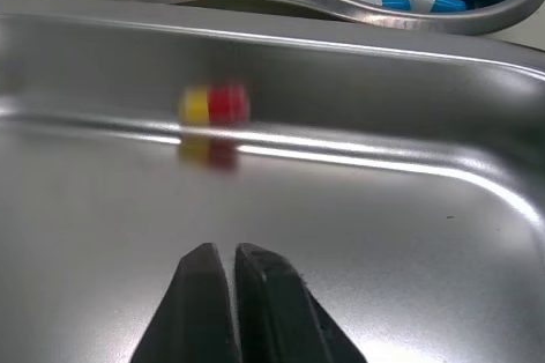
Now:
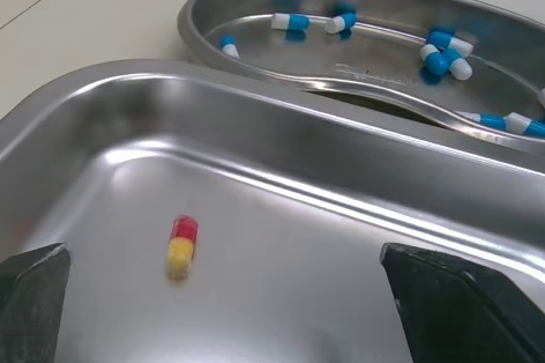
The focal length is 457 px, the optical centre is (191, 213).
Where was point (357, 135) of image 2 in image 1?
[243, 50]
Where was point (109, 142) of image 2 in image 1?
out of view
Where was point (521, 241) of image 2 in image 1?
[449, 142]
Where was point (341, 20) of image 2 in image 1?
out of view
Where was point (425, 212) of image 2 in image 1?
[339, 129]
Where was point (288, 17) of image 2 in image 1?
out of view
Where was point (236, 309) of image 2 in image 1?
[131, 309]
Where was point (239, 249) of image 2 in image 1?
[125, 227]
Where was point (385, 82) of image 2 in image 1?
out of view
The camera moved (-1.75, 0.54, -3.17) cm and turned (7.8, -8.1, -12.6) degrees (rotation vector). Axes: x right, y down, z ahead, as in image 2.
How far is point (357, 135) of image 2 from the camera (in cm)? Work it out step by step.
In image 1: (243, 50)
Lens distortion: small
Without the rotation = (243, 50) rotated by (-7.8, 8.1, 12.6) degrees = (334, 135)
Parallax in x = 334 - 357 = -23 px
Pixels from centre = 334 - 191 = 143 px
Depth = (focal length · move right - pixels from centre · move ahead) / parallax = (457 · (-1.75) - 143 · (-3.17)) / (-23) = (-799.75 - (-453.31)) / (-23) = -346.44 / (-23) = 15.1 cm
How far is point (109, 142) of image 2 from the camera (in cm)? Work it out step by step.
In image 1: out of view, so can't triangulate
Depth ≈ 15.6 cm
